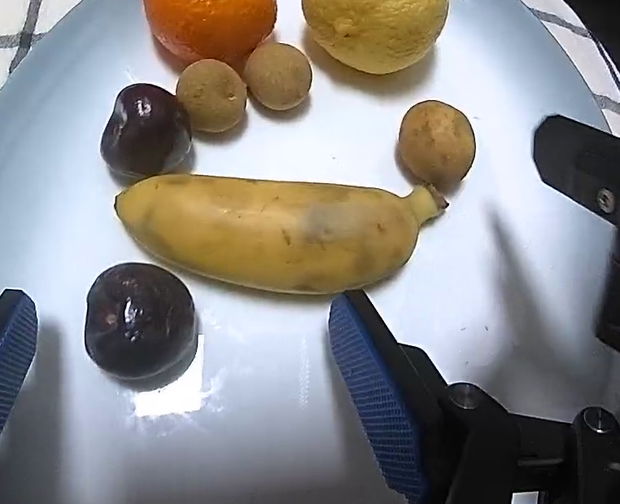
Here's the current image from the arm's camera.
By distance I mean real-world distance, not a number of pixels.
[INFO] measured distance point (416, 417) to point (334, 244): 0.057 metres
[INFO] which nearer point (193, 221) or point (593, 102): Point (193, 221)
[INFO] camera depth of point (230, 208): 0.126 metres
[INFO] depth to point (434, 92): 0.188 metres
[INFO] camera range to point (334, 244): 0.128 metres
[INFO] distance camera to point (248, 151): 0.162 metres
